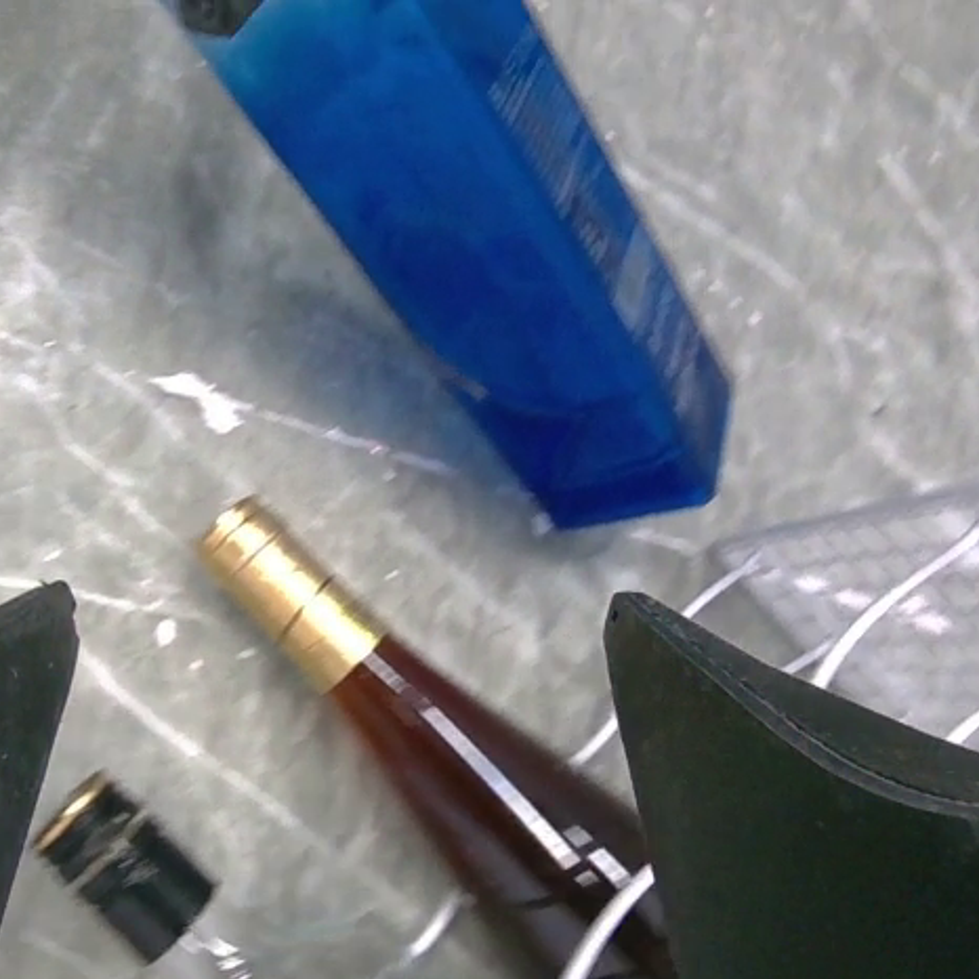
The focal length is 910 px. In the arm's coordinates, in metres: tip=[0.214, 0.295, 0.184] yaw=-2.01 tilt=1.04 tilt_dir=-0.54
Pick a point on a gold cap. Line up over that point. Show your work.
Gold cap: at (276, 578)
Where the gripper would land: (277, 628)
Gap right in the picture: about -0.001 m
Gap up in the picture: about 0.015 m
Picture right, in the arm's axes = (cos(yaw), sin(yaw)) = (cos(-2.01), sin(-2.01)) = (-0.425, -0.905)
Picture up, in the arm's axes = (-sin(yaw), cos(yaw)) = (0.905, -0.425)
Move = gap right * picture right + gap up * picture up = -0.001 * (-0.425, -0.905) + 0.015 * (0.905, -0.425) = (0.014, -0.005) m
Target = tip + move = (0.214, 0.295) + (0.014, -0.005) = (0.228, 0.290) m
Distance to move = sqrt(0.014^2 + (-0.005)^2) = 0.015 m
Lined up before the move (within 0.02 m)? 0.015 < 0.02, so yes
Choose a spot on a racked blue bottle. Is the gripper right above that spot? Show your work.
Racked blue bottle: at (406, 95)
Where the gripper would land: (277, 628)
Gap right in the picture: about 0.021 m
Gap up in the picture: about 0.123 m
Picture right, in the arm's axes = (cos(yaw), sin(yaw)) = (cos(-2.01), sin(-2.01)) = (-0.425, -0.905)
Picture up, in the arm's axes = (-sin(yaw), cos(yaw)) = (0.905, -0.425)
Move = gap right * picture right + gap up * picture up = 0.021 * (-0.425, -0.905) + 0.123 * (0.905, -0.425) = (0.102, -0.071) m
Target = tip + move = (0.214, 0.295) + (0.102, -0.071) = (0.316, 0.224) m
Distance to move = sqrt(0.102^2 + (-0.071)^2) = 0.124 m
Lined up (within 0.02 m)? 0.124 >= 0.02, so no
